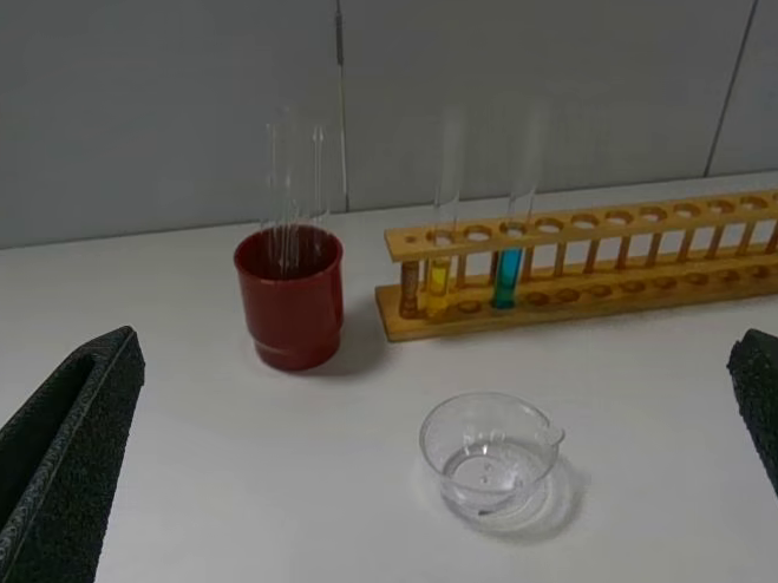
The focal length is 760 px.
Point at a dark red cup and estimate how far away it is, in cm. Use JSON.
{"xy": [292, 303], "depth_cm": 55.8}
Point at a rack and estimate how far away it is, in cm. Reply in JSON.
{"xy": [674, 264], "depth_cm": 66.0}
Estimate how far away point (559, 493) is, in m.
0.497
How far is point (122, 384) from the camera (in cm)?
11.4
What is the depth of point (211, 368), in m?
0.599
